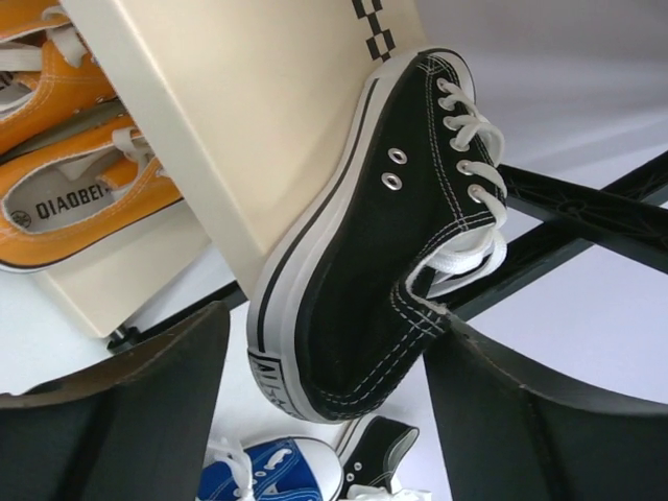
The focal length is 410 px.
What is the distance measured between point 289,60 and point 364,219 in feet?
0.260

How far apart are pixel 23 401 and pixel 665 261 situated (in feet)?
0.673

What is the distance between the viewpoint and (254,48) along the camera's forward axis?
0.509 feet

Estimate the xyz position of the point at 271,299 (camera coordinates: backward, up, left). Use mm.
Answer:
(-134, -15, 20)

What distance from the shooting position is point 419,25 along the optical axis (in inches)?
11.84

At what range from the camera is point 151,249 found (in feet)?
1.083

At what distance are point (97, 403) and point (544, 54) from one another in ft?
1.092

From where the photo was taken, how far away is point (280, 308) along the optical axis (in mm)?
131

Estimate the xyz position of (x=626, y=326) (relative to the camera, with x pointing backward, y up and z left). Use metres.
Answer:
(-0.359, -0.064, -0.260)

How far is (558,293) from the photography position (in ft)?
1.228

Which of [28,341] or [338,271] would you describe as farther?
[28,341]

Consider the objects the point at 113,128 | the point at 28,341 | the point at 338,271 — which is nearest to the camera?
the point at 338,271

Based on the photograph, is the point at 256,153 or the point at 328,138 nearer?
the point at 256,153

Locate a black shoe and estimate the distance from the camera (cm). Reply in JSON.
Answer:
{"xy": [386, 230], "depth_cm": 14.7}

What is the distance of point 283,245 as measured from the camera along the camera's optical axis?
15.1 cm

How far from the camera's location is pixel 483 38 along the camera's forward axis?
11.72 inches

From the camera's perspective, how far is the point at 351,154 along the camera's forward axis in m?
0.188

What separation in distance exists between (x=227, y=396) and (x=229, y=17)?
1.165ft
